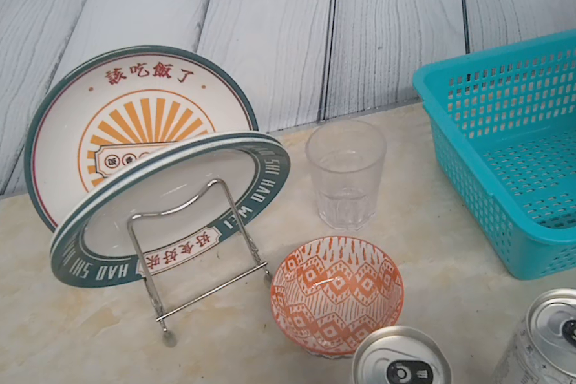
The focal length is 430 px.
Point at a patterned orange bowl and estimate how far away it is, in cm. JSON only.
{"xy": [337, 289], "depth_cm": 42.0}
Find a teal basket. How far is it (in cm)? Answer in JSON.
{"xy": [569, 194], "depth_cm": 48.2}
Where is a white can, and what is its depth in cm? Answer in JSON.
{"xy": [565, 362], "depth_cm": 23.0}
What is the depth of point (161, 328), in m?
0.42
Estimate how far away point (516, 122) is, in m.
0.54
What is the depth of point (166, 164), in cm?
26.2
